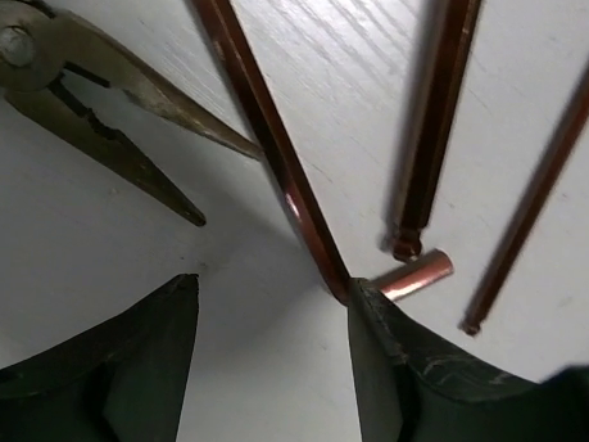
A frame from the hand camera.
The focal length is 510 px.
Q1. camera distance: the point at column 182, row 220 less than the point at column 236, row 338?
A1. yes

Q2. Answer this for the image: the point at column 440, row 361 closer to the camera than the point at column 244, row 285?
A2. yes

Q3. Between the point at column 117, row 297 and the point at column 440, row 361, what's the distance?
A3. about 102 millimeters

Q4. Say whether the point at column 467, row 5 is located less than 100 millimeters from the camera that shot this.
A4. no

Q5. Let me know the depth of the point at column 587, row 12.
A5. about 146 millimeters

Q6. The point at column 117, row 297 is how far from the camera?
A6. about 149 millimeters

